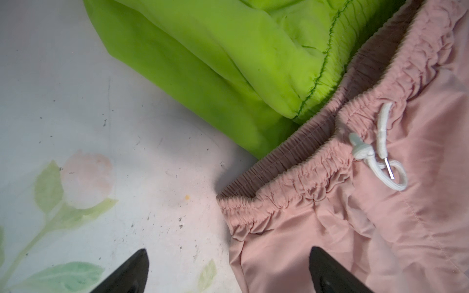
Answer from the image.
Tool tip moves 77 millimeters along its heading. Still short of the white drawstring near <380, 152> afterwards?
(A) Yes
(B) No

B

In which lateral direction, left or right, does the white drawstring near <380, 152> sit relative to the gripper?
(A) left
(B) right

B

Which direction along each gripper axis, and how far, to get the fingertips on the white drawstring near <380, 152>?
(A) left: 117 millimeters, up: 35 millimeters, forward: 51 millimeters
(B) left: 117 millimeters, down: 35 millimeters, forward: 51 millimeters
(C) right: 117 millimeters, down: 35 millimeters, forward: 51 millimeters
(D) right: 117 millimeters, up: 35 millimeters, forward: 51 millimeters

D

